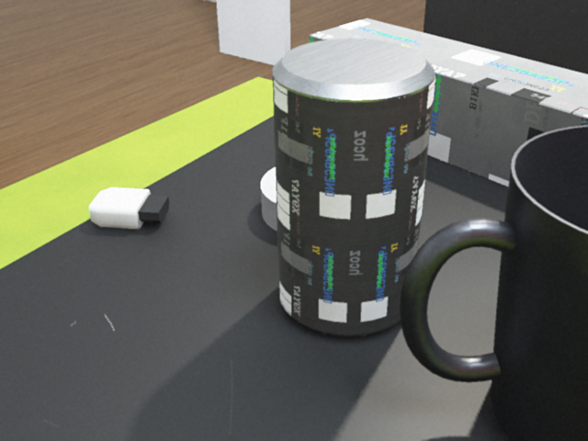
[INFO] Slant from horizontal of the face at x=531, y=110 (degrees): 90 deg
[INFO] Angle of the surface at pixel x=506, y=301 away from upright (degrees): 4 deg
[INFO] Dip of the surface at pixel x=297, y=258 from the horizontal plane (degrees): 90 deg
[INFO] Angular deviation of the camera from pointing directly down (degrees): 58 deg
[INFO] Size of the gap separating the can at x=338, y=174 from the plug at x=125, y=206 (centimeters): 8.9 centimetres
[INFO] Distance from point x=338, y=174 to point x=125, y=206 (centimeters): 17.0 centimetres
